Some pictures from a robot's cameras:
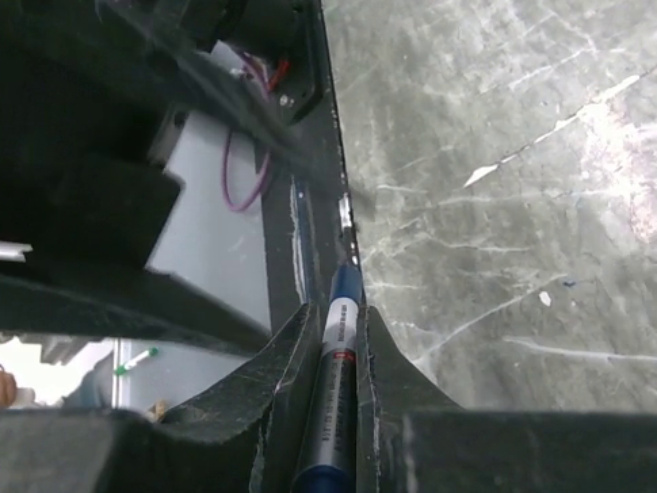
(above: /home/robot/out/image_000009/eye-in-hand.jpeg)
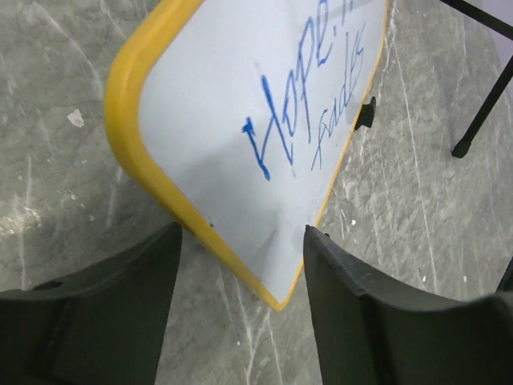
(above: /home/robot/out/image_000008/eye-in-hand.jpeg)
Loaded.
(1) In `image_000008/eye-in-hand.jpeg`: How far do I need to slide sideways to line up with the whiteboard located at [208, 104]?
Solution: Approximately 0.3 in left.
